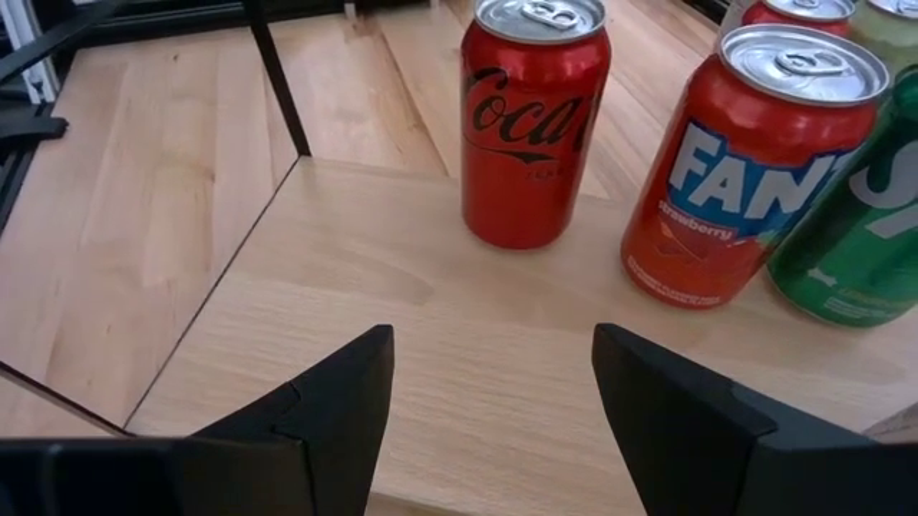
how wide would u say the soda can at (776, 112) is
I need it in metres.
0.064

which one closer to camera, the soda can at (776, 112) or the red Coca-Cola can at (537, 49)?
soda can

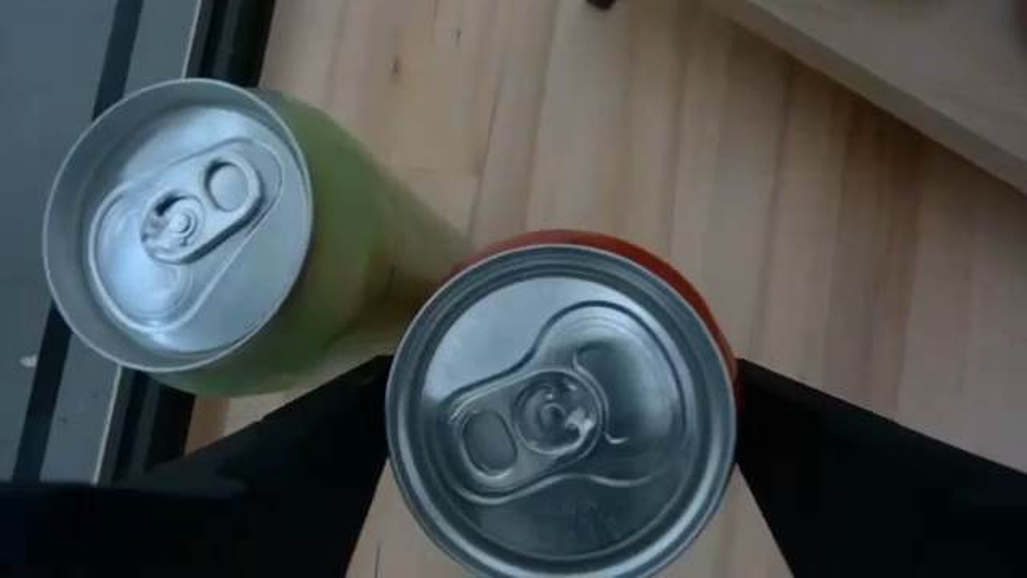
how wide would u say the green can at (241, 243) is
I need it in metres.
0.060

